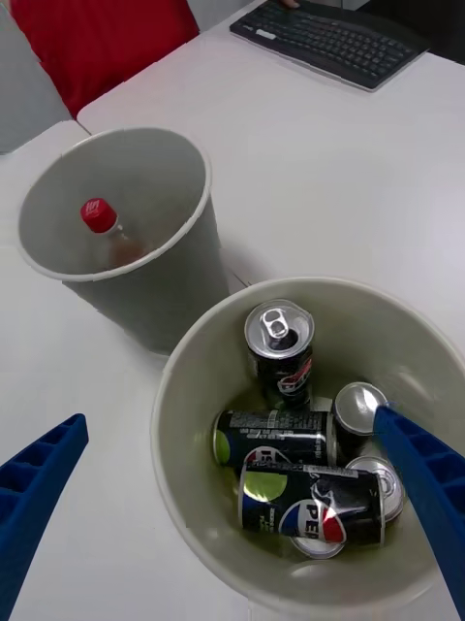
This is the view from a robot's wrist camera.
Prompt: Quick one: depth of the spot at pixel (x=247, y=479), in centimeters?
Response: 29.7 centimeters, roughly.

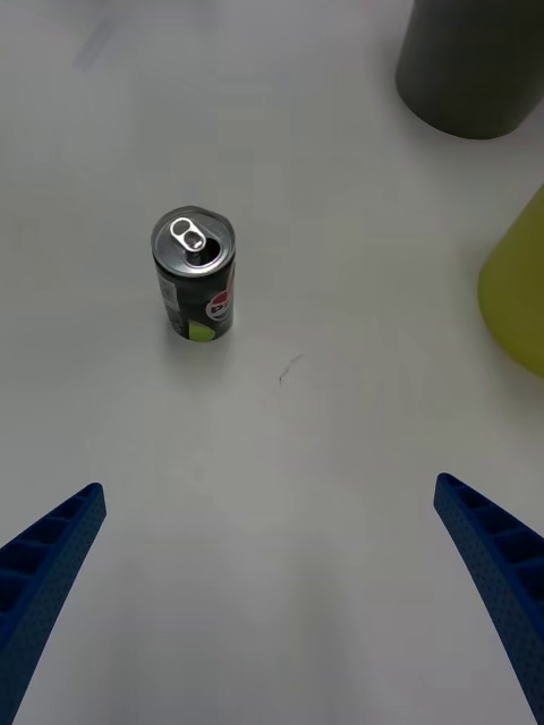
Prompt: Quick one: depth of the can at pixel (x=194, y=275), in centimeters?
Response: 26.5 centimeters, roughly.

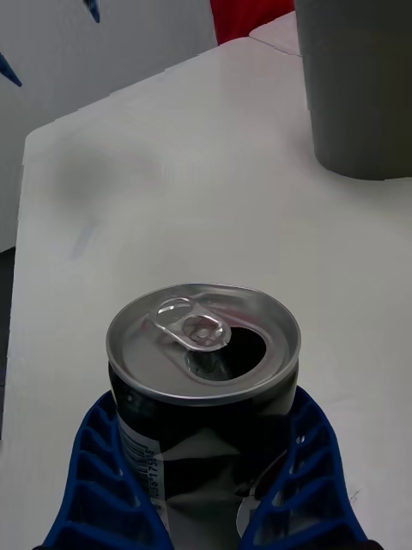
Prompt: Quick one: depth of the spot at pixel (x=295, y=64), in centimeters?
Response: 62.0 centimeters, roughly.

